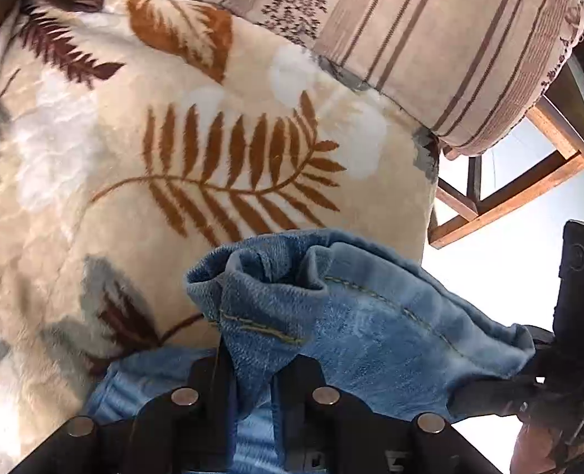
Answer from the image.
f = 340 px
What is the direct line distance between the surface at <5, 274> and the surface at <452, 15>? About 40.9 cm
Estimate the distance from the camera to the striped pillow at pixel <410, 15>. About 24.7 cm
What's the distance from my viewpoint to the surface at <49, 259>? About 18.6 cm
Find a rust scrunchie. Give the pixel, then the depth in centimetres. No rust scrunchie visible
